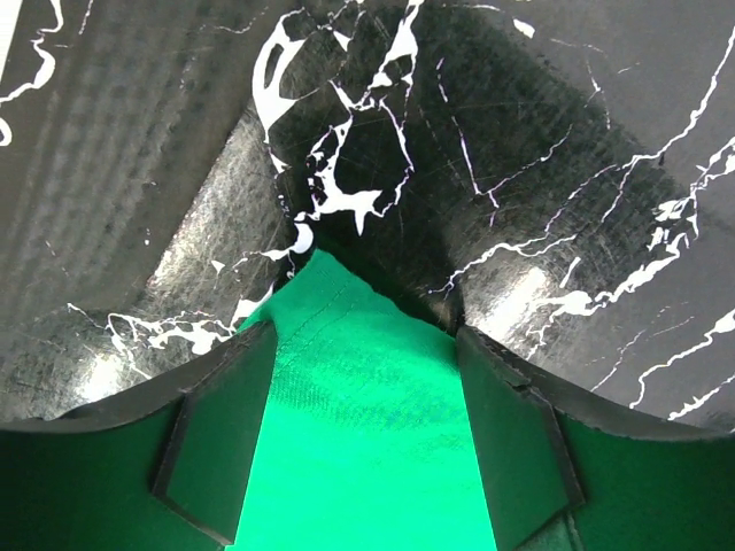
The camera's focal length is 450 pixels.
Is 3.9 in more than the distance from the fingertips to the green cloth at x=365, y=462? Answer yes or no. Yes.
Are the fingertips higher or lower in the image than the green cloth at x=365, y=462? Higher.
